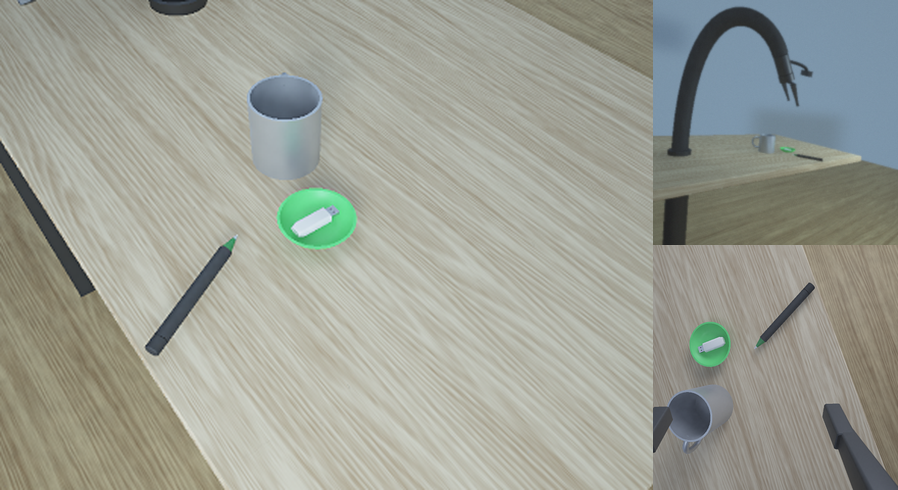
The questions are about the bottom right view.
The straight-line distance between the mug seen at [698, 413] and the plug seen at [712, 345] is 137 mm.
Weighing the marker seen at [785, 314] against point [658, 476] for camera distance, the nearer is the marker seen at [785, 314].
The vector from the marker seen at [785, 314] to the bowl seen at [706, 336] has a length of 157 mm.
